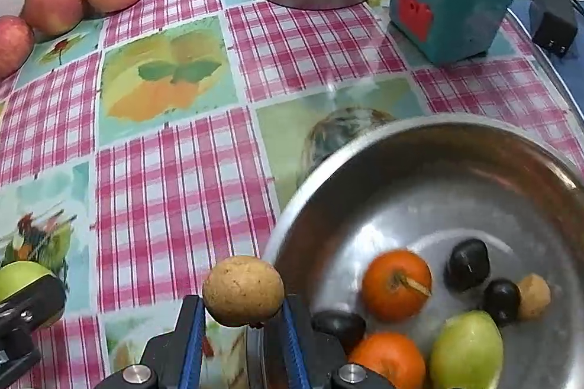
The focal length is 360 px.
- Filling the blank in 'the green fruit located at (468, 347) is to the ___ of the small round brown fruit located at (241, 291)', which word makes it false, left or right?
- left
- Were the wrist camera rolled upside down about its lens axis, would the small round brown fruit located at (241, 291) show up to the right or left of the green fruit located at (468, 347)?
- right
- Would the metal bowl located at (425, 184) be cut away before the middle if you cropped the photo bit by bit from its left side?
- no
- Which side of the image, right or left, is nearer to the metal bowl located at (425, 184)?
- right
